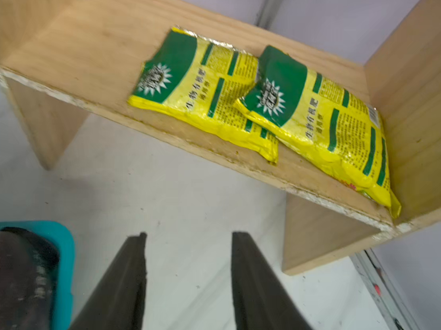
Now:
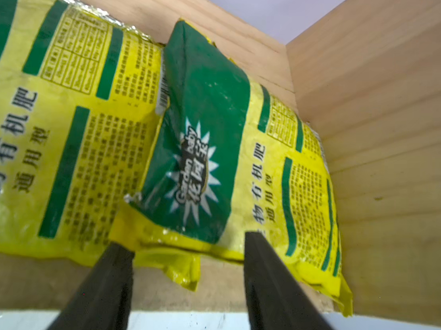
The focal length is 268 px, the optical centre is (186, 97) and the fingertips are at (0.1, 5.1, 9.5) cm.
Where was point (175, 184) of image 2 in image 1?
[260, 99]
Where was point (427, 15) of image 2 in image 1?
out of view
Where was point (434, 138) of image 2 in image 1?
out of view
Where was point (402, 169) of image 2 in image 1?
[429, 116]
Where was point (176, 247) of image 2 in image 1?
[261, 124]
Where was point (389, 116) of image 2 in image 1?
[422, 87]
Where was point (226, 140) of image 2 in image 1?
[291, 92]
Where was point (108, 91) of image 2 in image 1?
[232, 73]
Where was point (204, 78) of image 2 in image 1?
[278, 66]
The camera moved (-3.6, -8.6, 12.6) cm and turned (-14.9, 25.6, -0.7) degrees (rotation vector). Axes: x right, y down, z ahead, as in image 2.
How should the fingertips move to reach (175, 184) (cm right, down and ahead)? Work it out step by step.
Same point in image 1: (260, 99)
Lens distortion: small
Without the rotation = (260, 99) rotated by (14.9, -25.6, 0.7) degrees = (138, 28)
Parallax in y = 28 − 184 = -156 px
Pixels from centre = 28 − 97 = -69 px
Depth = (focal length × move down − pixels from centre × move ahead) / parallax = (268 × (-8.6) − (-69) × 12.6) / (-156) = (-2304.8 − (-869.4)) / (-156) = -1435.4 / (-156) = 9.2 cm
Right of the camera ≈ -0.4 cm
Down from the camera ≈ 2.8 cm
Offset = (right, down, depth) − fingertips = (-0.4, 2.8, 9.2) − (0.1, 5.1, 9.5) = (-0.5, -2.3, -0.3) cm
Between the fingers? no
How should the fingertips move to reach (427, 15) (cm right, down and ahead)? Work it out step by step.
Same point in image 1: out of view, so can't triangulate
Estimated depth ≈ 15.4 cm
Right of the camera ≈ 13.9 cm
Down from the camera ≈ -4.4 cm
Offset = (right, down, depth) − fingertips = (13.9, -4.4, 15.4) − (0.1, 5.1, 9.5) = (13.8, -9.5, 5.9) cm
Between the fingers? no
